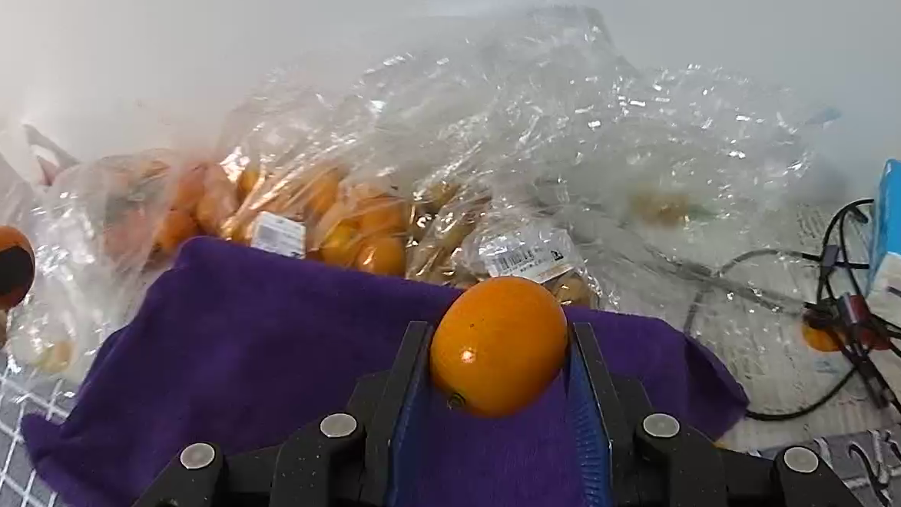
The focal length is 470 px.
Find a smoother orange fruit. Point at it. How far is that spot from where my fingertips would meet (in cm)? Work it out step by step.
Where the fingertips would meet: pixel (503, 346), depth ≈ 12.9 cm
Smoother orange fruit: pixel (500, 342), depth ≈ 10.0 cm
Ahead = object depth - fingertip depth = 10.0 - 12.9 = -2.9 cm
Right of the fingertips ≈ -0.1 cm
Down from the fingertips ≈ -0.9 cm
Distance = √(ahead² + right² + down²) = √((-2.9)² + (-0.1)² + (-0.9)²) = 3.0 cm
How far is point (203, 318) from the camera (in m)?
0.27
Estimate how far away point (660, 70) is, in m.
0.27
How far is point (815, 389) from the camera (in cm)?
22.2
